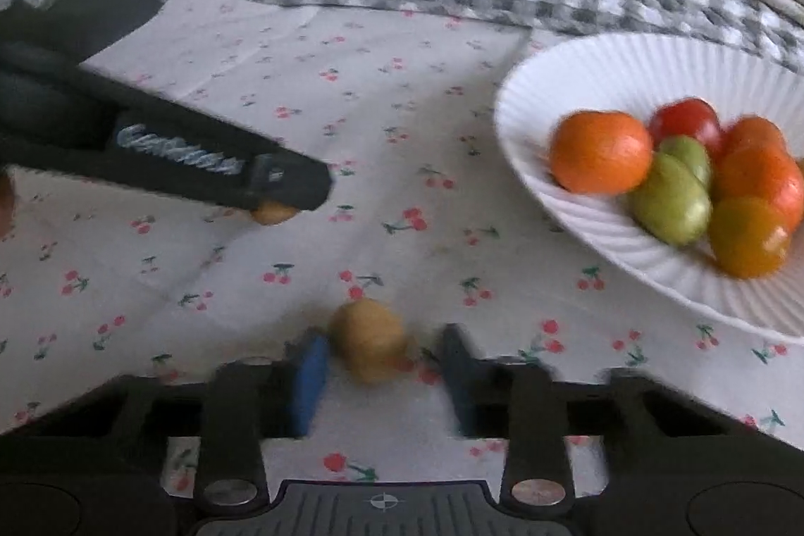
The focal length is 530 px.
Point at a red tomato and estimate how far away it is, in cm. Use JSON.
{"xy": [692, 117], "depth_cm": 19.6}
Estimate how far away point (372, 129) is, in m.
0.27
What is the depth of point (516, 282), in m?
0.18
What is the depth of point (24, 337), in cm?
17.9
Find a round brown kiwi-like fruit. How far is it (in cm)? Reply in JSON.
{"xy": [367, 334], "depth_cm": 14.2}
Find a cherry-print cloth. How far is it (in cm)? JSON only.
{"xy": [104, 283], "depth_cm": 20.1}
